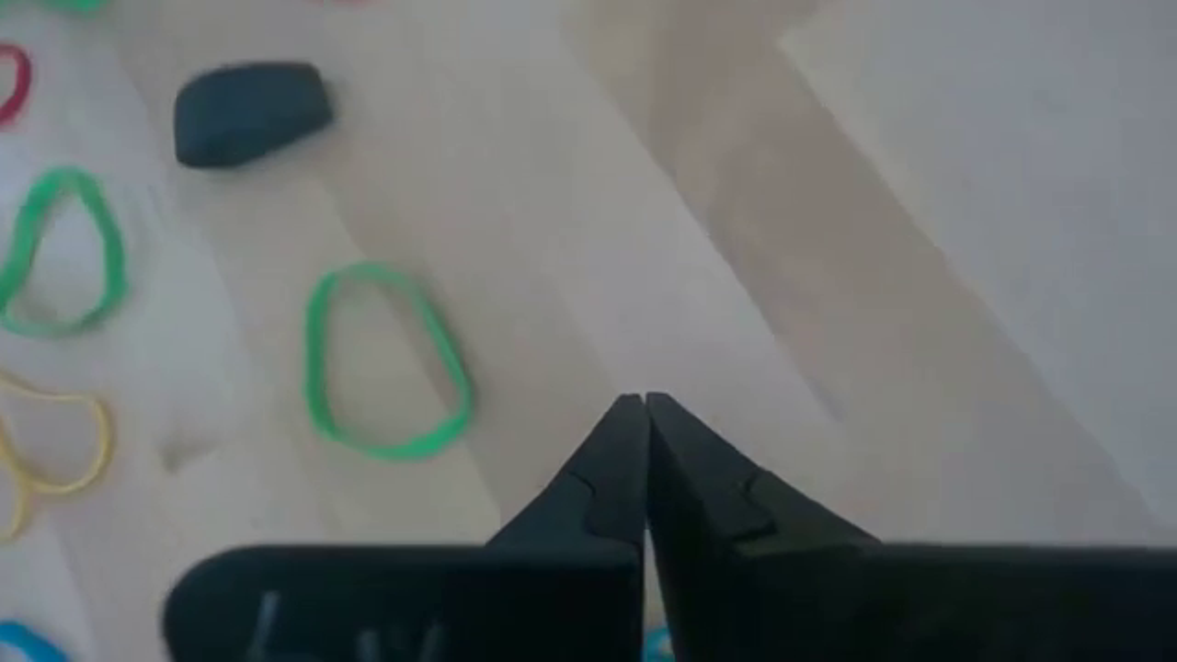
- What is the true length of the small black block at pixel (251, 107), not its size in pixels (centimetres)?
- 5.0 cm
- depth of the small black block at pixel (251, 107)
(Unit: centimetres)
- 18.8 cm
